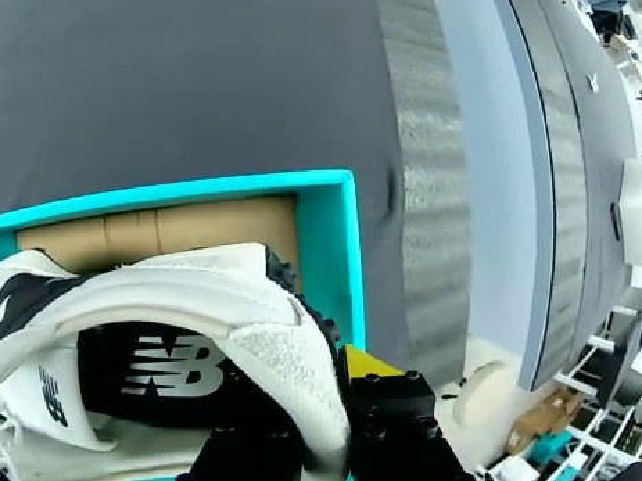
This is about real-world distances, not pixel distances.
The spot at (x=350, y=409) and the spot at (x=524, y=94) sit about 74.1 cm from each other.
The camera depth at the spot at (x=351, y=377) is 9.0 cm.
Of the spot at (x=524, y=94) and the spot at (x=113, y=38), nearest the camera position is the spot at (x=113, y=38).
Looking at the spot at (x=350, y=409) and the spot at (x=549, y=178), what sits nearer the lens is the spot at (x=350, y=409).
